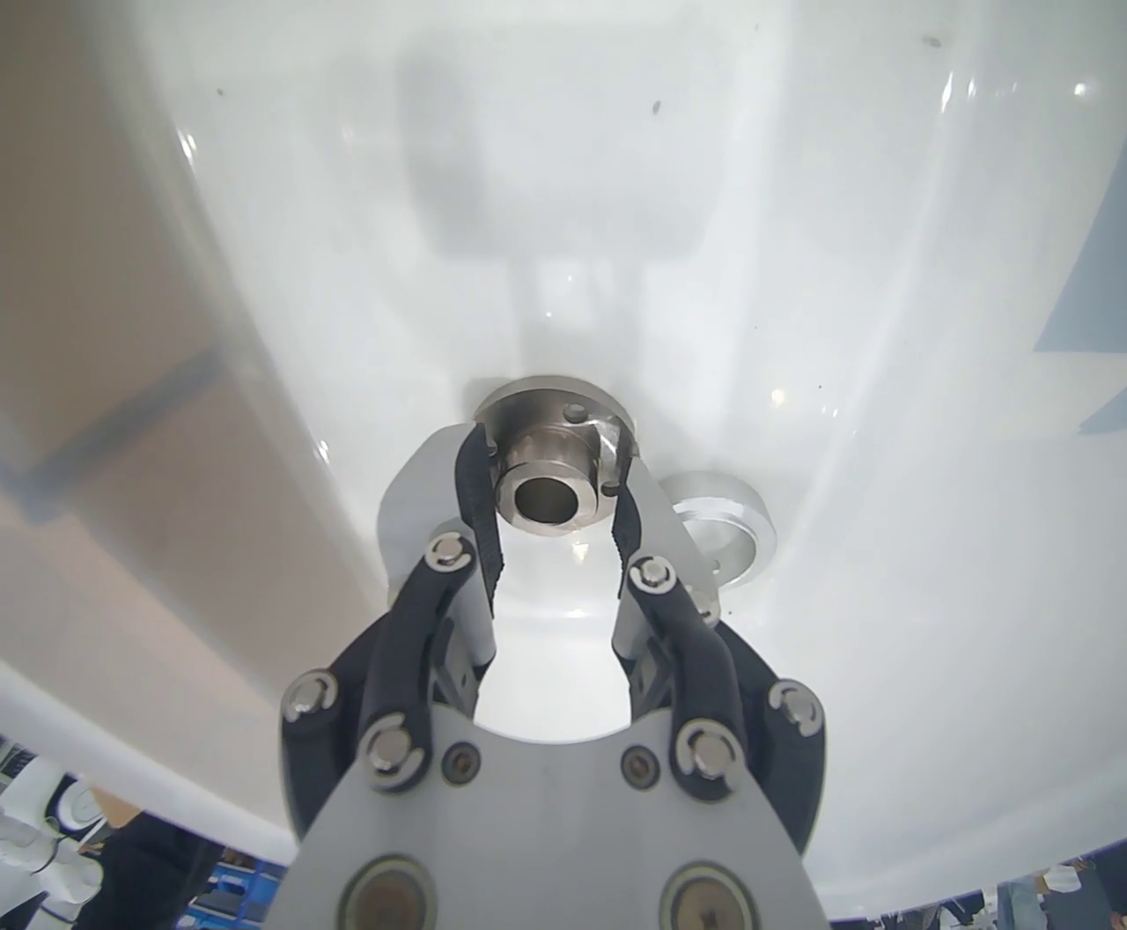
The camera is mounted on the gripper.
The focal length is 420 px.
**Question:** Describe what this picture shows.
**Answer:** A two-fingered robot gripper reaches around a flanged metal part inside a glossy white container, with a silver metal ring lying nearby.

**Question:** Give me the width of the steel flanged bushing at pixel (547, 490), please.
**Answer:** 41mm.

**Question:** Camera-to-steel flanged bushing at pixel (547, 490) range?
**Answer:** 124mm.

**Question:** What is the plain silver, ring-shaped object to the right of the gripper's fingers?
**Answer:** A metal ring

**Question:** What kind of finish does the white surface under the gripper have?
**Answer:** Smooth and glossy

